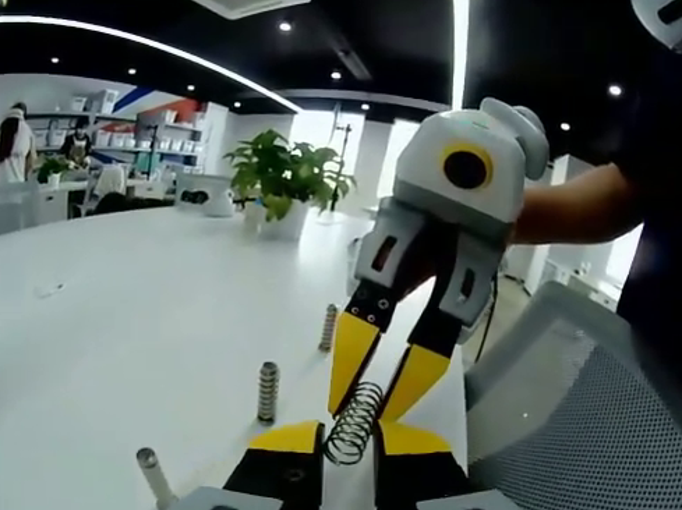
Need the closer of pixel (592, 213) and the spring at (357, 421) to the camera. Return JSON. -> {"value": "spring at (357, 421)"}
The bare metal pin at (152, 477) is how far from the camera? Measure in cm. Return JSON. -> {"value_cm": 9.6}
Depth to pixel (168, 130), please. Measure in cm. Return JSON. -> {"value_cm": 440.2}
